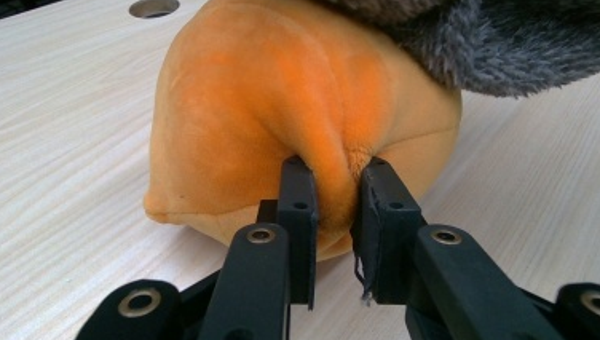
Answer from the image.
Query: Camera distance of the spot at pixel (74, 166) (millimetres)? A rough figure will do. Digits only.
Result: 208
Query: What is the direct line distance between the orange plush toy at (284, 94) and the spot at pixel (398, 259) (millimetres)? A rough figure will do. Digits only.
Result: 49
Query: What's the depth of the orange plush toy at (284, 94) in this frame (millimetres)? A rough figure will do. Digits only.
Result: 89
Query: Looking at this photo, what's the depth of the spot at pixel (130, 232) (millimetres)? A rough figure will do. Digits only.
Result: 179
